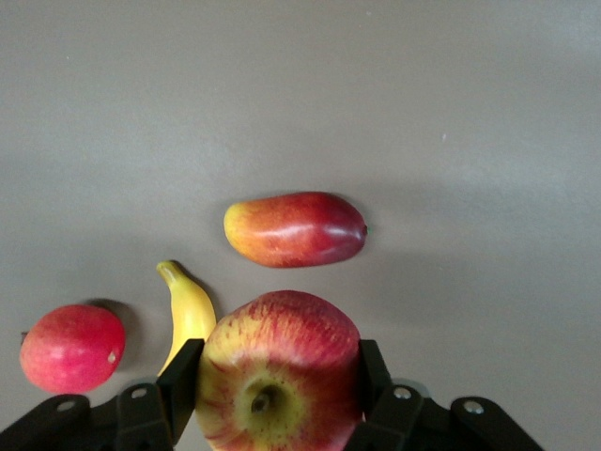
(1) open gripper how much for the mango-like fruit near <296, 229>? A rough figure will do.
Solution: About 6 centimetres
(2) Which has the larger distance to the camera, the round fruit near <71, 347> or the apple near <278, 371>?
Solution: The round fruit
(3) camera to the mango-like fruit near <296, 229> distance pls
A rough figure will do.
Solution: About 29 centimetres
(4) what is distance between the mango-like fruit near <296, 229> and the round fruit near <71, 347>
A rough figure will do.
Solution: About 21 centimetres
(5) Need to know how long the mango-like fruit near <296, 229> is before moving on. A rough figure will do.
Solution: About 12 centimetres
